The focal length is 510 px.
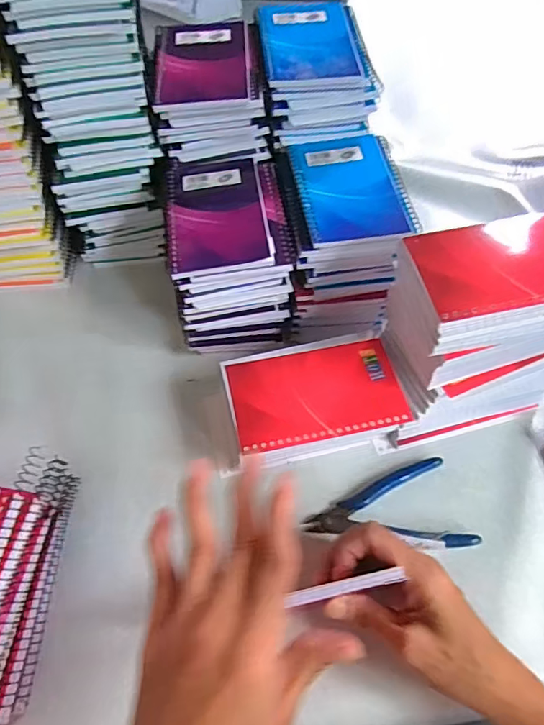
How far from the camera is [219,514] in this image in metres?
0.272

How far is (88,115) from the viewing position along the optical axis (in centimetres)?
42.7

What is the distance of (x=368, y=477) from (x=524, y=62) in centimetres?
74.1

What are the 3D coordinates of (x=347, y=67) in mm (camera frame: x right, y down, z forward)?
(64, -252, 439)

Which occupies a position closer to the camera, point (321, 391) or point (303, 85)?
point (321, 391)

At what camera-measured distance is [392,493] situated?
16.14 inches

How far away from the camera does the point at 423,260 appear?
35.4 centimetres

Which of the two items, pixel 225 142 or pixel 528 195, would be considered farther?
pixel 528 195

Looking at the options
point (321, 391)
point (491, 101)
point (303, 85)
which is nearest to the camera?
point (321, 391)

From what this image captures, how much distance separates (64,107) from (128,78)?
0.188 ft

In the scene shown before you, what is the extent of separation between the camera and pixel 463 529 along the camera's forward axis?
0.394 m

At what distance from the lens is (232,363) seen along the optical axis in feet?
1.368

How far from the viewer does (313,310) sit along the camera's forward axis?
47.6 cm

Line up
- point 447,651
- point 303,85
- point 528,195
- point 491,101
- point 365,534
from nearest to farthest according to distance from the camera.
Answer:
point 447,651
point 365,534
point 303,85
point 528,195
point 491,101

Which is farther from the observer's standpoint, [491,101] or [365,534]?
[491,101]

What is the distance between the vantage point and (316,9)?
49.2cm

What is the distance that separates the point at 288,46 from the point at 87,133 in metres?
0.194

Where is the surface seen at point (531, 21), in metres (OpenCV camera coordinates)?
(0.431, -0.566, 0.858)

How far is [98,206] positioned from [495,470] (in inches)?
17.13

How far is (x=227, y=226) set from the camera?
41.6cm

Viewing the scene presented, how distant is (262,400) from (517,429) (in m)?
0.219

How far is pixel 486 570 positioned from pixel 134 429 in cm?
30.2

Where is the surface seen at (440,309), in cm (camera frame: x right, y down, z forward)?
(10.9, -3.4, 33.3)
